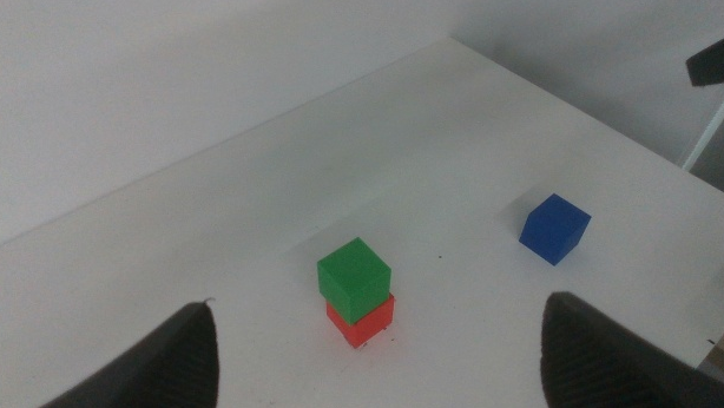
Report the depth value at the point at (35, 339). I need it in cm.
56 centimetres
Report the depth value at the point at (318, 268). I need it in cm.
50 centimetres
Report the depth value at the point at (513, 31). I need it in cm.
102 centimetres
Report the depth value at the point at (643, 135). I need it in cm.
92 centimetres
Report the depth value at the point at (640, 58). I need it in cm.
86 centimetres
